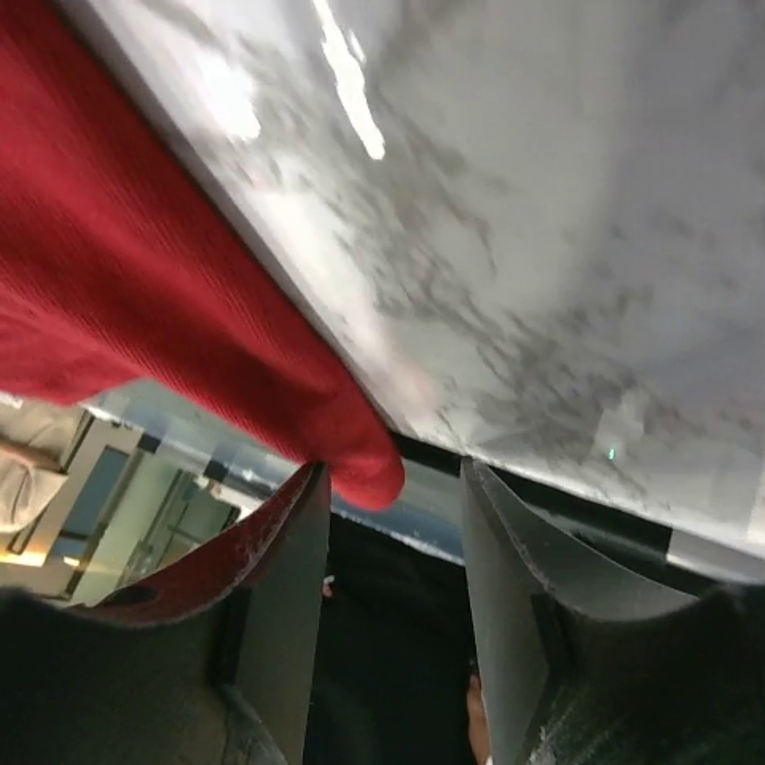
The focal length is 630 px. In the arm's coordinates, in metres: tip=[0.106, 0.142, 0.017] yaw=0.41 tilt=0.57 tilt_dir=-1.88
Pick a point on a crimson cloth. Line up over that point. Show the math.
Crimson cloth: pixel (66, 270)
Going straight down, the gripper lands at: (399, 457)
Gap right in the picture ≈ -0.045 m
Gap up in the picture ≈ 0.075 m
Picture right, in the arm's axes = (cos(yaw), sin(yaw)) = (cos(0.41), sin(0.41)) = (0.917, 0.399)
Picture up, in the arm's axes = (-sin(yaw), cos(yaw)) = (-0.399, 0.917)
Move = gap right * picture right + gap up * picture up = -0.045 * (0.917, 0.399) + 0.075 * (-0.399, 0.917) = (-0.071, 0.051) m
Goal = tip + move = (0.106, 0.142) + (-0.071, 0.051) = (0.035, 0.193) m
Distance to move = sqrt((-0.071)^2 + 0.051^2) = 0.087 m
Lined up before the move (within 0.02 m)? 0.087 >= 0.02, so no
